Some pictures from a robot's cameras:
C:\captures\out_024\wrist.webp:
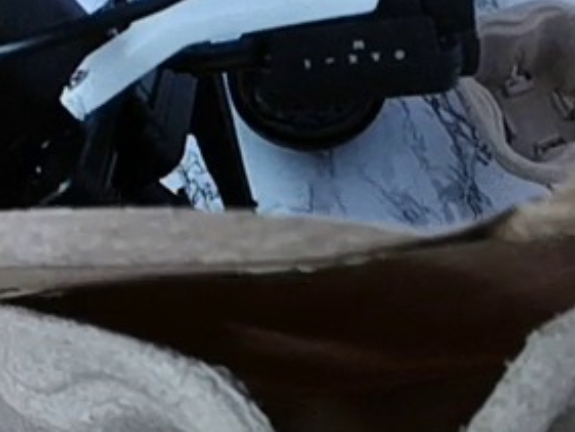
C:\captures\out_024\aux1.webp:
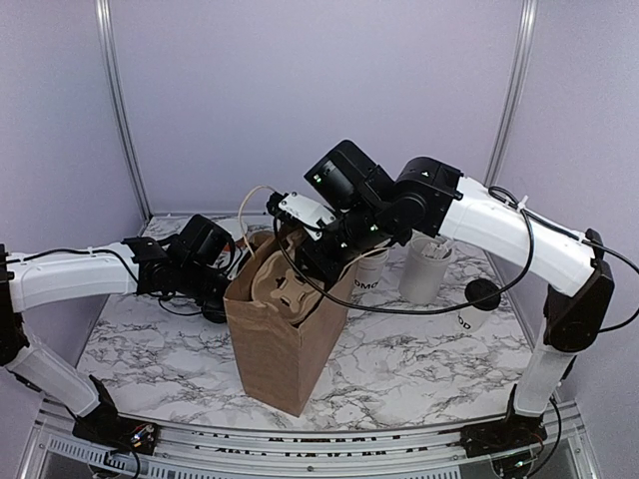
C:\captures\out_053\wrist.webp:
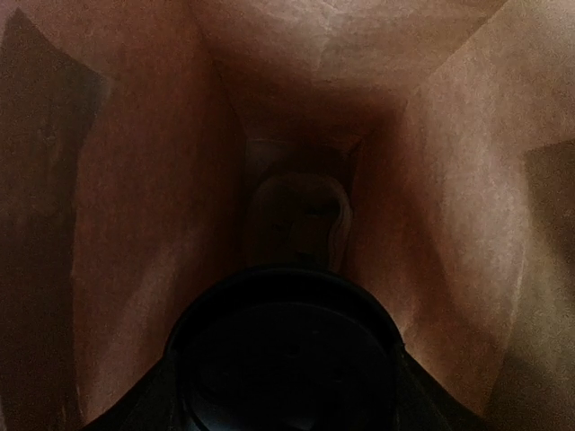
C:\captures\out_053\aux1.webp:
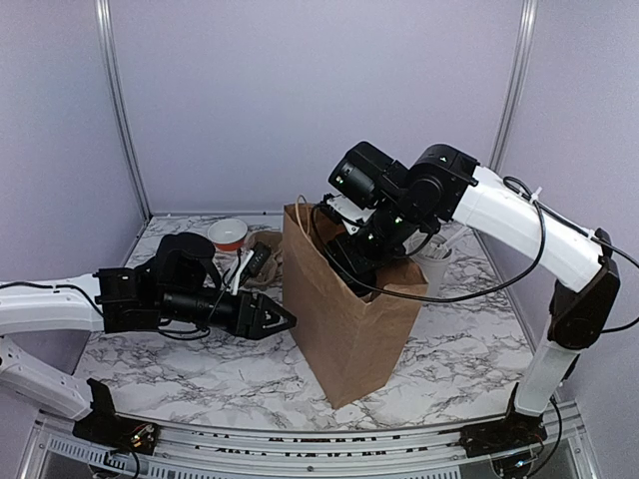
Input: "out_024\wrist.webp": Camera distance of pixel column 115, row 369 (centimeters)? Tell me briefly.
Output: Somewhere near 7.4 cm.
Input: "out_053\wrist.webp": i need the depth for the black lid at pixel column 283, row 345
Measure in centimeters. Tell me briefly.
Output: The depth is 9.0 cm.
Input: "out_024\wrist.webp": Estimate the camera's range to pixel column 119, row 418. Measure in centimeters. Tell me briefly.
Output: Pixel column 119, row 418 sits about 8.1 cm away.
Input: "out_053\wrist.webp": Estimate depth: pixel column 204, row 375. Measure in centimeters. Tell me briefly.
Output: Looks like 8.7 cm.
